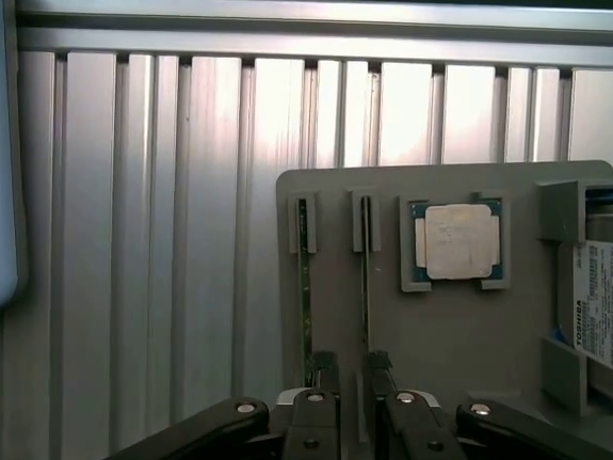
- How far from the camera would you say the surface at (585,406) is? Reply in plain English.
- Roughly 218mm.
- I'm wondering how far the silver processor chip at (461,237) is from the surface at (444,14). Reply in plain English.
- They're about 140mm apart.
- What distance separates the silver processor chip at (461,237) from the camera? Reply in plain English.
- It's roughly 241mm from the lens.
